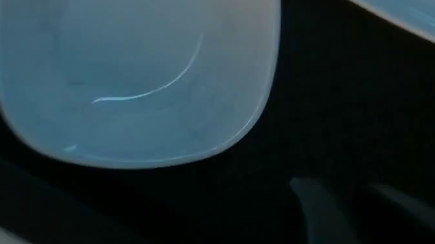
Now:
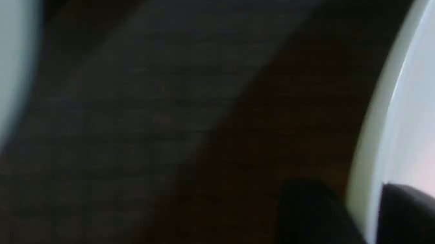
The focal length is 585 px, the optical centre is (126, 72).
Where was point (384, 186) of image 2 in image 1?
on the gripper
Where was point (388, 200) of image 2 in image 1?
on the gripper
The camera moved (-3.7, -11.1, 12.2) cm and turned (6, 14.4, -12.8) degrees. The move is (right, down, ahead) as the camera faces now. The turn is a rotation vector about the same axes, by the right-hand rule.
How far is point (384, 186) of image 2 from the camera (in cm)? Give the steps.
In image 1: it moves with the camera, so can't triangulate
Estimated depth ≈ 11.0 cm
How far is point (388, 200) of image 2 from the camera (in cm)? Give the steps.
In image 1: it moves with the camera, so can't triangulate
Estimated depth ≈ 10.4 cm
